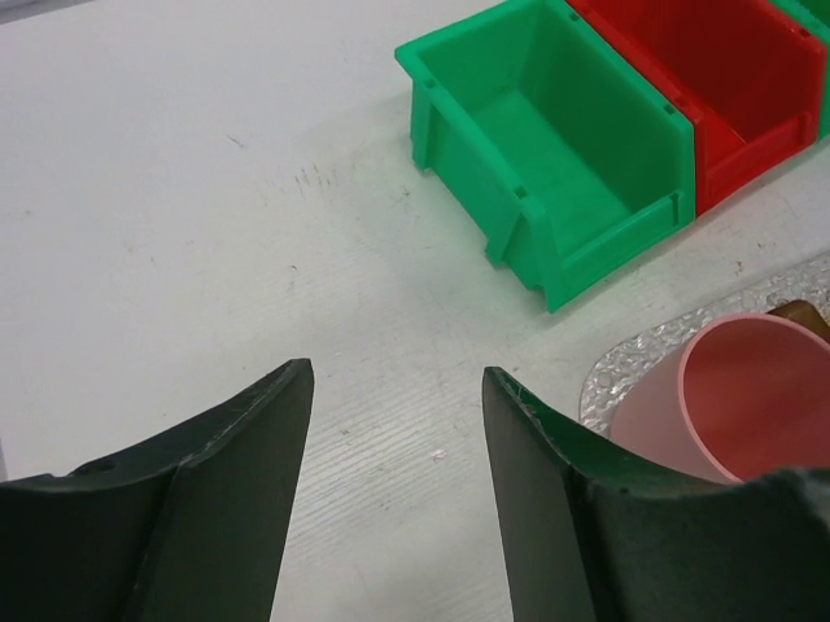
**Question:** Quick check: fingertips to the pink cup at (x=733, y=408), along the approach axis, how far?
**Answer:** Around 0.054 meters forward.

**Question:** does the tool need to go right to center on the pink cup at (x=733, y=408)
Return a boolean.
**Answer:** True

